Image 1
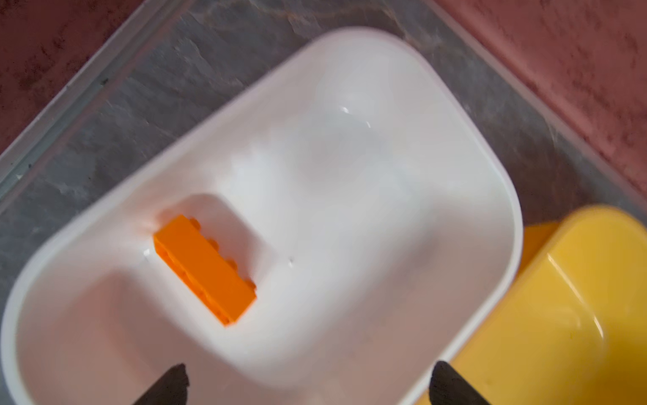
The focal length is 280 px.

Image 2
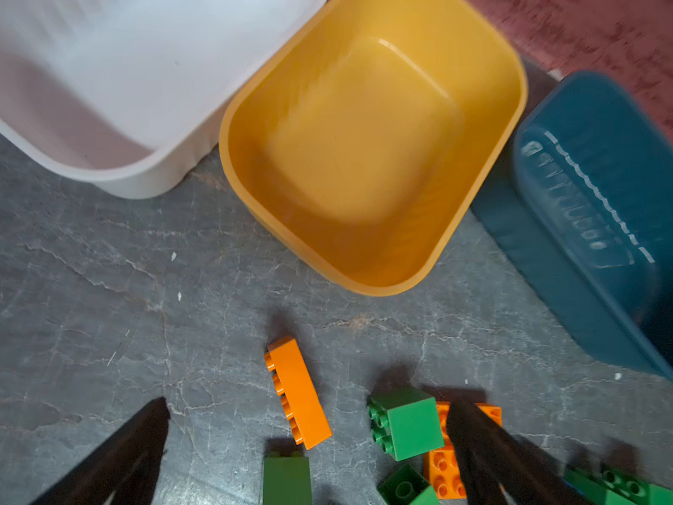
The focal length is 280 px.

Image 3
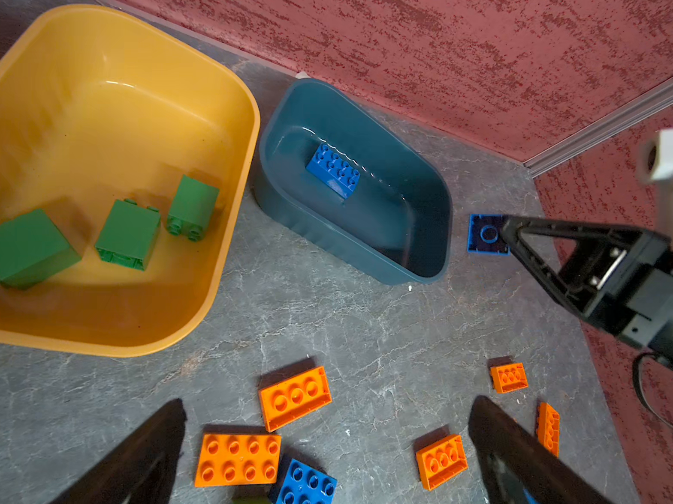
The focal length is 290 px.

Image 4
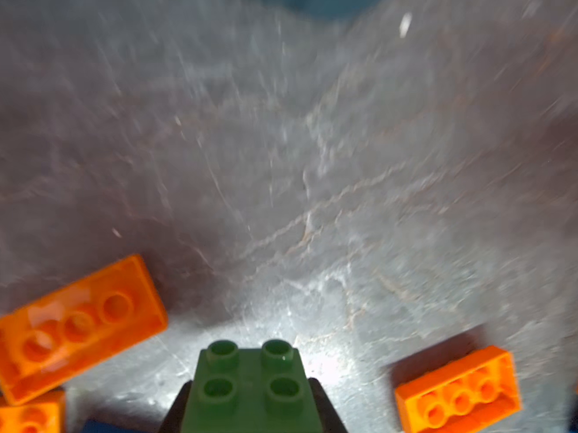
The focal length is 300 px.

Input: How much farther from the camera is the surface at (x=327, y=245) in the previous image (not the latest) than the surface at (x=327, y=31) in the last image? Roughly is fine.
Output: 163 mm
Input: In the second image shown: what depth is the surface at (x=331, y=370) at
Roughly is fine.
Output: 229 mm
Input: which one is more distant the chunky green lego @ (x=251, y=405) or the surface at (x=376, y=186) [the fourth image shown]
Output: the surface at (x=376, y=186)
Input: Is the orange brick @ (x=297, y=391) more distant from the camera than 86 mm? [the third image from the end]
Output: yep
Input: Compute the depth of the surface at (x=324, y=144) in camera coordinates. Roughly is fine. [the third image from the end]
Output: 255 mm
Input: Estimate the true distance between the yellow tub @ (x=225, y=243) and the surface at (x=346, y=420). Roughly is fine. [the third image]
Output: 206 mm
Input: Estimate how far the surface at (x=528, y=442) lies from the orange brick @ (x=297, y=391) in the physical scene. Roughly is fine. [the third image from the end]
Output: 219 mm
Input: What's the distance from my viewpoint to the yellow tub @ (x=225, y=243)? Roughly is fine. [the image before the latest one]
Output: 216 mm
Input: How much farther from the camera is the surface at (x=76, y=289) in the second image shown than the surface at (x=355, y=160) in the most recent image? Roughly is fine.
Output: 26 mm
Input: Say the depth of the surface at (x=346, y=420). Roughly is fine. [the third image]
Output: 294 mm
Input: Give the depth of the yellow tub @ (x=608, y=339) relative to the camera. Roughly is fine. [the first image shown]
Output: 242 mm
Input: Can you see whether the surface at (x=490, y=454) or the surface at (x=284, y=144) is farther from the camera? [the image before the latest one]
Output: the surface at (x=284, y=144)
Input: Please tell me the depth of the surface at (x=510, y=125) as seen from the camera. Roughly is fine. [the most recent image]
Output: 187 mm
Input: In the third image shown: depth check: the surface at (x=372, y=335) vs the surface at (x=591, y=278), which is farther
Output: the surface at (x=372, y=335)
